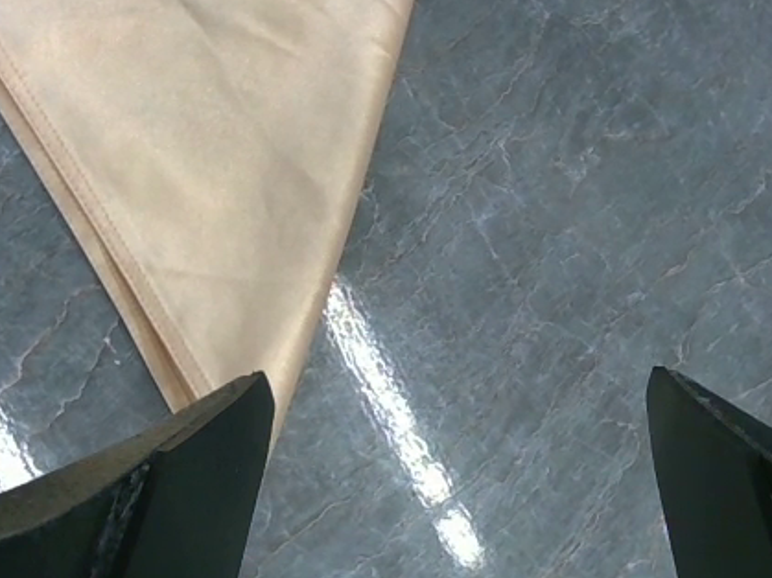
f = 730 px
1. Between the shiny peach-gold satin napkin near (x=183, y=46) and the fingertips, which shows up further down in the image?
the fingertips
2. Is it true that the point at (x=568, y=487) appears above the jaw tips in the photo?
no
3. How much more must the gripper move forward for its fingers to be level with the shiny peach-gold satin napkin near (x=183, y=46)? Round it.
19 cm
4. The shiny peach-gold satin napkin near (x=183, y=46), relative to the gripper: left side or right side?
left
